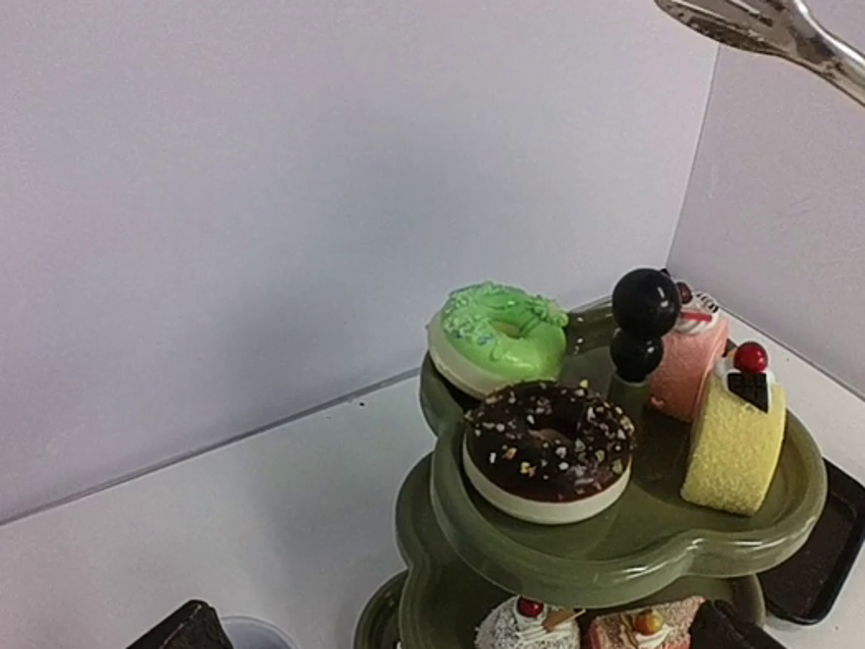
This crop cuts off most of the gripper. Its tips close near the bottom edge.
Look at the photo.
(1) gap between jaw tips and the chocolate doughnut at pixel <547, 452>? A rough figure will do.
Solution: 11cm
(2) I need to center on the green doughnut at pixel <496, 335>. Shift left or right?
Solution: right
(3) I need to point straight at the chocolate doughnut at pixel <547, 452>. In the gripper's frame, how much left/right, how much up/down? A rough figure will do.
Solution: right 3cm, down 3cm
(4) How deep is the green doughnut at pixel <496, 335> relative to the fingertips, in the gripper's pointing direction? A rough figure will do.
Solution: 17cm
